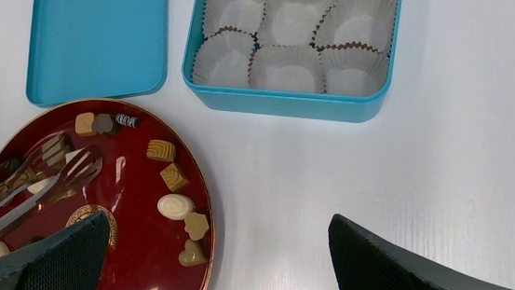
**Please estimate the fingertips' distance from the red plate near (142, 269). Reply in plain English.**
The gap between the jaw tips and the red plate is about 25.7 centimetres.

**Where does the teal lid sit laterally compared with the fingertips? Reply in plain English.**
Compared with the fingertips, the teal lid sits off to the side by 15.5 centimetres to the left.

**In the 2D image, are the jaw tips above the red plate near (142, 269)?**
Yes.

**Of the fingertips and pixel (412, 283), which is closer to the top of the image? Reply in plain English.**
The fingertips are closer to the top edge than pixel (412, 283).

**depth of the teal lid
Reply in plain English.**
Relative to the camera, the teal lid sits at a depth of 45.1 centimetres.

